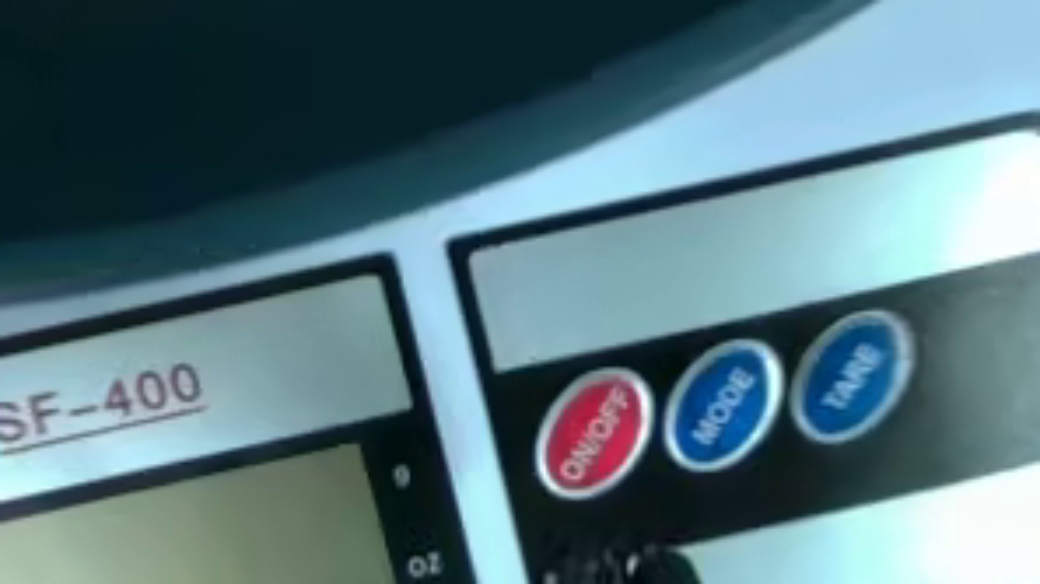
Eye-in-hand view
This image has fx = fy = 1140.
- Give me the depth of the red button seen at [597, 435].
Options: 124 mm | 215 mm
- 124 mm
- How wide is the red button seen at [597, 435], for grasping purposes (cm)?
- 1.0 cm
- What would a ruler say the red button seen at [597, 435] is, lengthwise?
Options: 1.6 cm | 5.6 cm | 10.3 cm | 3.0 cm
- 1.6 cm
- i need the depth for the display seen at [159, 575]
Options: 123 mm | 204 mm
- 123 mm
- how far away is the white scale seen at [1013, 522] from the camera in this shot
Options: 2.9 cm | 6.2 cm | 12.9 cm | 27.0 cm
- 12.9 cm
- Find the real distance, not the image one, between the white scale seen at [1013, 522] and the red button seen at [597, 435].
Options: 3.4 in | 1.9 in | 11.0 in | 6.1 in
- 1.9 in
